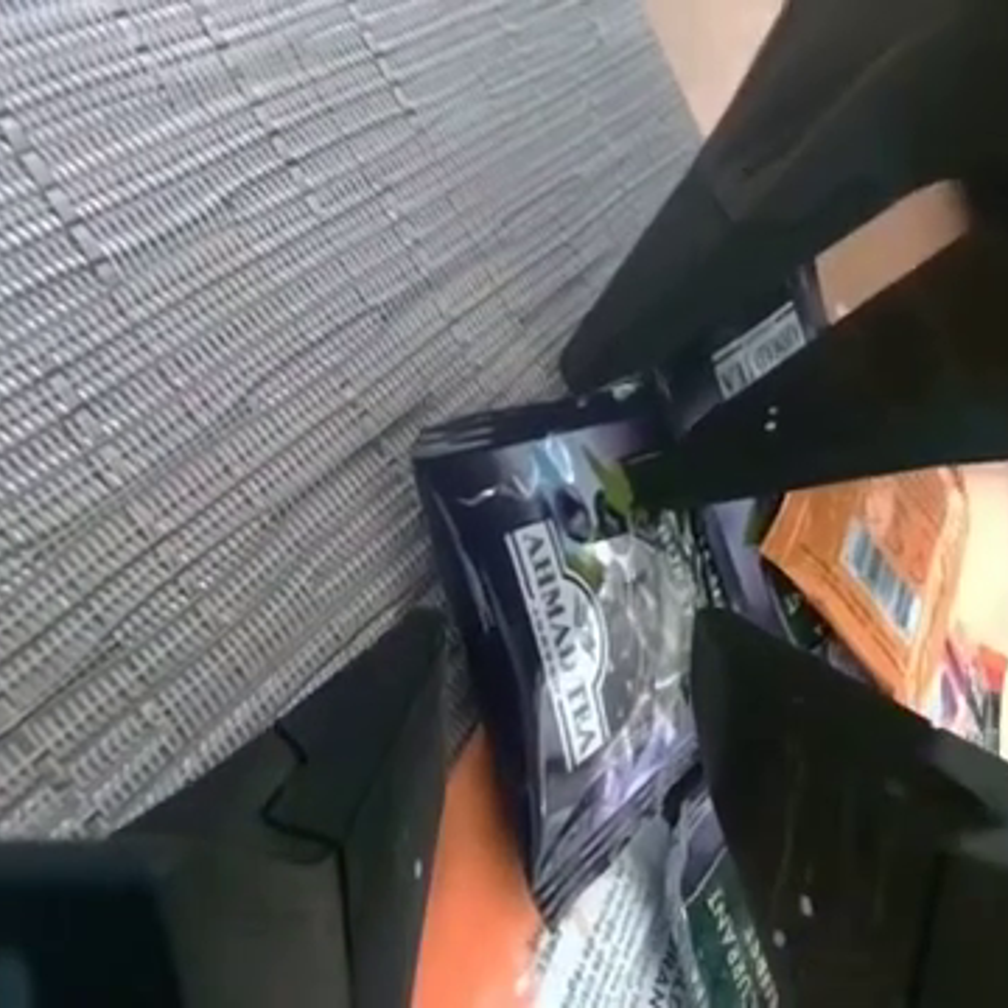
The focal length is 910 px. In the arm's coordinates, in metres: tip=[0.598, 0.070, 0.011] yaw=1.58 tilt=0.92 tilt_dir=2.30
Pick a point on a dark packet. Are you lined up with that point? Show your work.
Dark packet: pixel (558, 631)
Where the gripper would land if lowered straight down: (491, 662)
Gap right in the image ≈ 0.012 m
Gap up in the image ≈ 0.005 m
Image right, in the arm's axes = (cos(yaw), sin(yaw)) = (cos(1.58), sin(1.58)) = (-0.009, 1.000)
Image up, in the arm's axes = (-sin(yaw), cos(yaw)) = (-1.000, -0.009)
Move = gap right * image right + gap up * image up = 0.012 * (-0.009, 1.000) + 0.005 * (-1.000, -0.009) = (-0.005, 0.012) m
Goal = tip + move = (0.598, 0.070) + (-0.005, 0.012) = (0.593, 0.082) m
Length of the move = sqrt((-0.005)^2 + 0.012^2) = 0.013 m
Lined up (within 0.02 m)? 0.013 < 0.02, so yes
